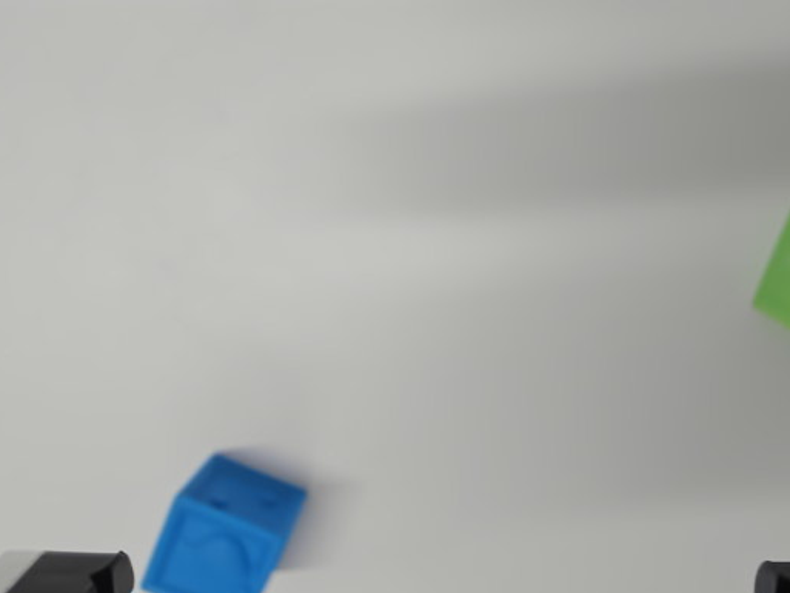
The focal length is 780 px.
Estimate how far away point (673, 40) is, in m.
0.349
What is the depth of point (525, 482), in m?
0.410
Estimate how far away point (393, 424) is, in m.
0.403
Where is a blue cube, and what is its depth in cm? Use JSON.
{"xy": [230, 522], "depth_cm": 36.5}
